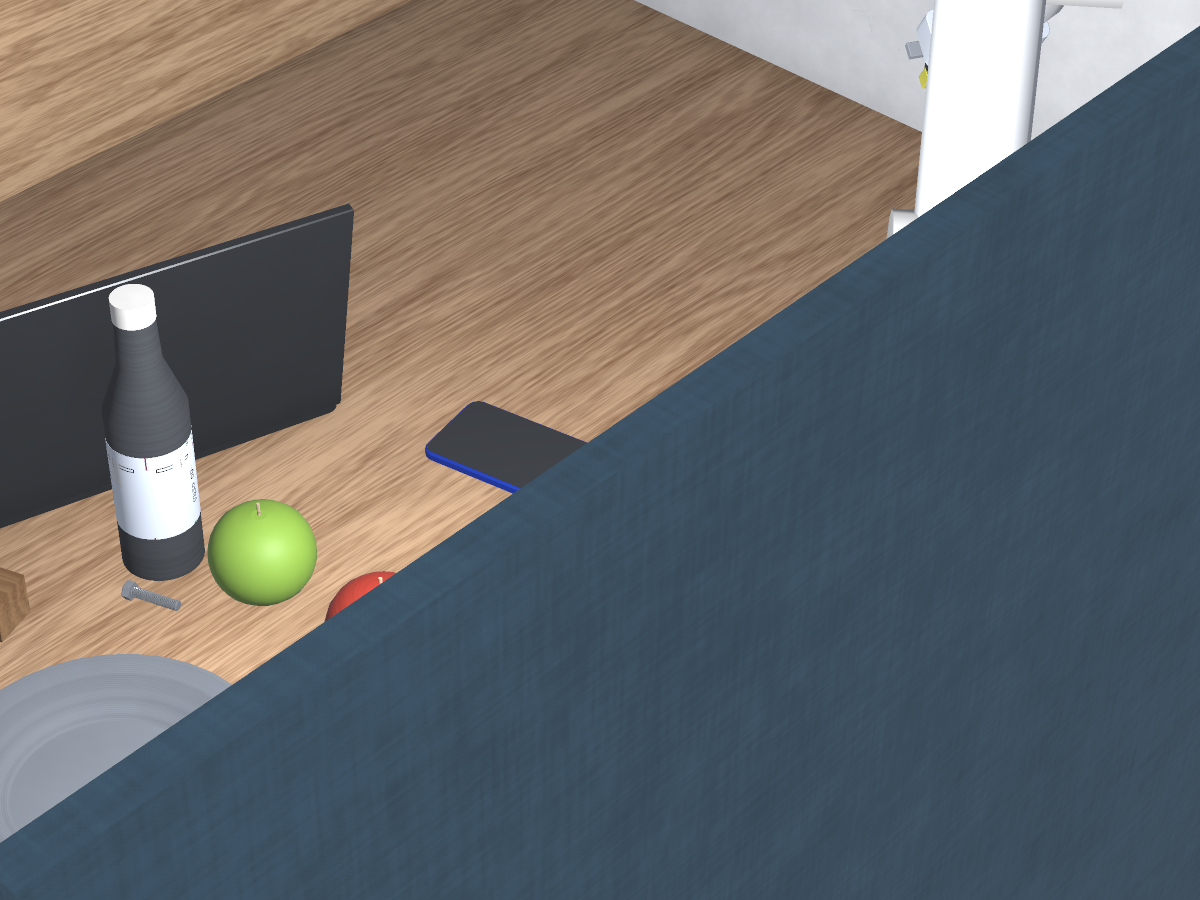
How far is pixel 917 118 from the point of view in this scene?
2232mm

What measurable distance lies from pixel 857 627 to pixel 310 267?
719mm

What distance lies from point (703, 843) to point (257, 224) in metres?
1.092

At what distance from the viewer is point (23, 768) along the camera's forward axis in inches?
62.72

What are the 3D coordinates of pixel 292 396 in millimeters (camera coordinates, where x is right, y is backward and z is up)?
(-236, -1854, 41)

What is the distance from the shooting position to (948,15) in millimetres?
1631

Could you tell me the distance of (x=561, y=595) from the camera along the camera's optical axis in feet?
3.049

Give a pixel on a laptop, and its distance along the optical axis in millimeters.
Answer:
(215,337), 1754 millimeters

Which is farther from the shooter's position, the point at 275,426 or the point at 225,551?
the point at 275,426

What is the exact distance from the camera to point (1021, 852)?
59.14 inches

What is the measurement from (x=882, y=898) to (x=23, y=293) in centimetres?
99.5

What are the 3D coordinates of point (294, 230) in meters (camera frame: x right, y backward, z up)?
(-0.217, -1.716, 0.156)

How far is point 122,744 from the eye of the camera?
161.2 centimetres

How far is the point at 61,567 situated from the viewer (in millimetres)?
1751

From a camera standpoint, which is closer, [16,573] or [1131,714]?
[1131,714]

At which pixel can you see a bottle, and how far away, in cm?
(150,447), 166.4 cm

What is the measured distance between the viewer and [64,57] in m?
2.097

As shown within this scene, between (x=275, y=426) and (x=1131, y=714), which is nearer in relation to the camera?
(x=1131, y=714)

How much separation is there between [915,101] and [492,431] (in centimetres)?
60.0
